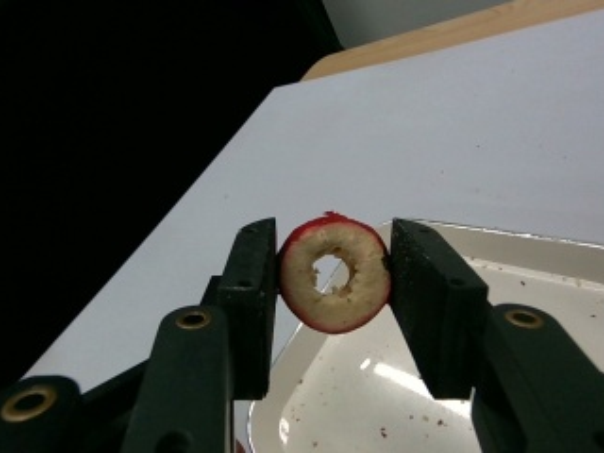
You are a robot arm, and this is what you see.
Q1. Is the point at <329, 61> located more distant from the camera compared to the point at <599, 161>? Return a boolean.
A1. true

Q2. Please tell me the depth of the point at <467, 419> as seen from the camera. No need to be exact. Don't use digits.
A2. one hundred sixty-seven millimetres

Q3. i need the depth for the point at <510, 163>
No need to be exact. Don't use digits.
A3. two hundred forty-six millimetres

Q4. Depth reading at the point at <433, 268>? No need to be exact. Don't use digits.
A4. seventy-four millimetres

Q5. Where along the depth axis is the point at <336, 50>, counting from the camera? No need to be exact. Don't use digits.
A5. one thousand five hundred twenty-three millimetres

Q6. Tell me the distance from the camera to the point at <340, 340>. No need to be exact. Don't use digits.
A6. two hundred thirty-one millimetres

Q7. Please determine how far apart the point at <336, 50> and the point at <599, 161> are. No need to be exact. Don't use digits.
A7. one thousand four hundred fifty-one millimetres

